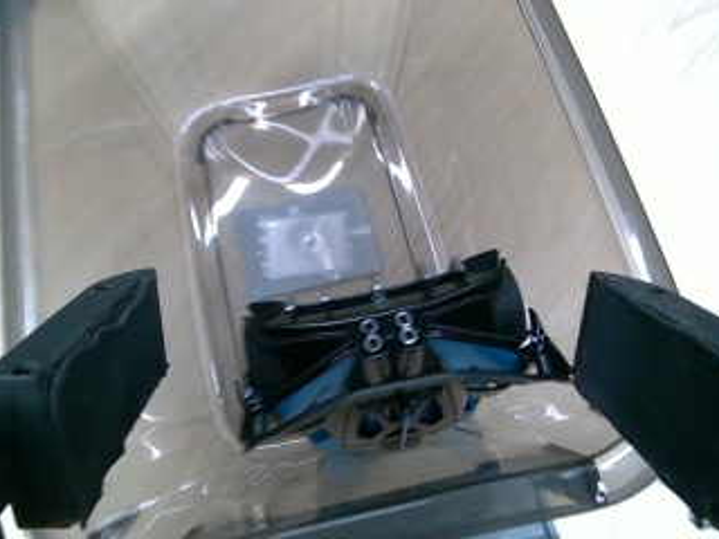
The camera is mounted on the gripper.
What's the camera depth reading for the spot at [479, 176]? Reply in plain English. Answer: It's 0.28 meters away.
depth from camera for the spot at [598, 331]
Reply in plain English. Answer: 0.09 meters or so.
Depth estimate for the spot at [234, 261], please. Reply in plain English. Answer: That's 0.26 meters.
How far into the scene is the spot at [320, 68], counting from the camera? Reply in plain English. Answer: Depth: 0.30 meters.
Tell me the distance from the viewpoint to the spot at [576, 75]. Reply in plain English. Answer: The depth is 0.30 meters.
